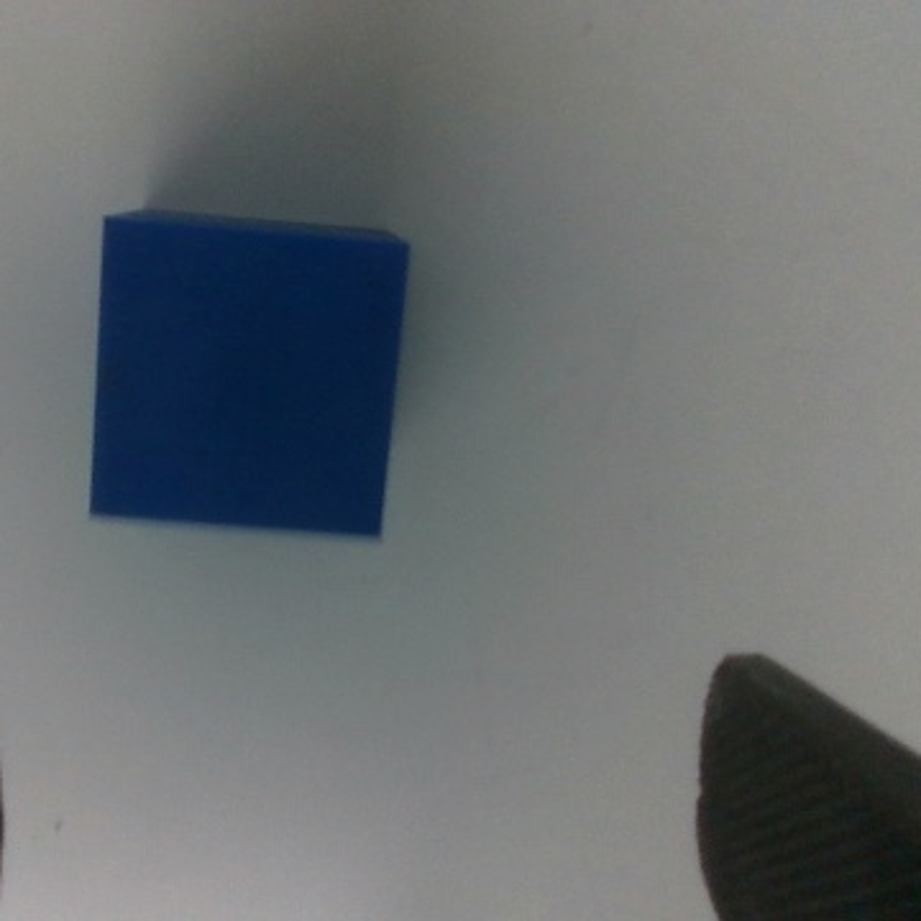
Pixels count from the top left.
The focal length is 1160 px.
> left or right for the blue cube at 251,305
Left.
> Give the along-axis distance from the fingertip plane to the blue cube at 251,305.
0.081 m.
